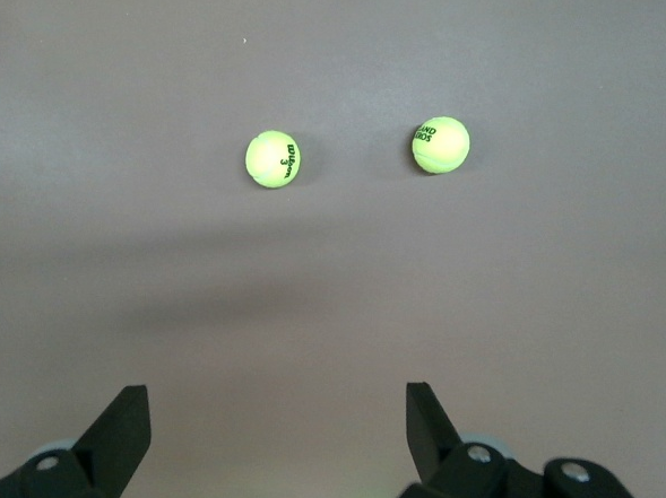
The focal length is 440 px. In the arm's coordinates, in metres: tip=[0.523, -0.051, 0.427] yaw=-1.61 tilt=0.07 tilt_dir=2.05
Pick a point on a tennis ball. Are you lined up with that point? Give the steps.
Tennis ball: at (441, 142)
Where the gripper would land: (314, 229)
Error right in the picture ≈ 0.151 m
Error up in the picture ≈ 0.110 m
Picture right, in the arm's axes = (cos(yaw), sin(yaw)) = (cos(-1.61), sin(-1.61)) = (-0.039, -0.999)
Picture up, in the arm's axes = (-sin(yaw), cos(yaw)) = (0.999, -0.039)
Move = error right × picture right + error up × picture up = 0.151 × (-0.039, -0.999) + 0.110 × (0.999, -0.039) = (0.104, -0.155) m
Goal = tip + move = (0.523, -0.051) + (0.104, -0.155) = (0.627, -0.206) m
Distance to move = √(0.104² + (-0.155)²) = 0.187 m
Lined up (within 0.02 m)? 0.187 ≥ 0.02, so no
